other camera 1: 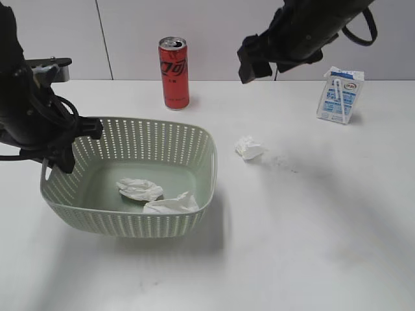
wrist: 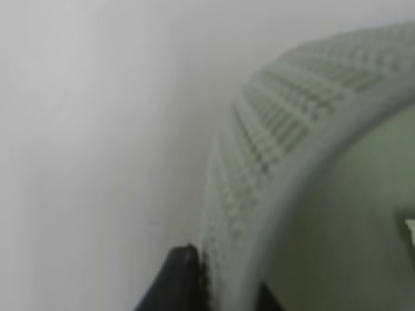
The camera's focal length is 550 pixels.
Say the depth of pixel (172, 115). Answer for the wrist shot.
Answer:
7.0 inches
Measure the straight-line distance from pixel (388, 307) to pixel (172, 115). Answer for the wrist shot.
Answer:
3.5 inches
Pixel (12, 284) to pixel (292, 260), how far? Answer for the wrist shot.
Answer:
3.7 inches
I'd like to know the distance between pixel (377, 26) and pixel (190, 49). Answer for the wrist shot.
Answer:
2.5 inches
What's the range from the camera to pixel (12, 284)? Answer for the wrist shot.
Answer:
7.2 inches
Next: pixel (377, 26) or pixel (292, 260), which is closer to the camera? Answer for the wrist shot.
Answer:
pixel (292, 260)
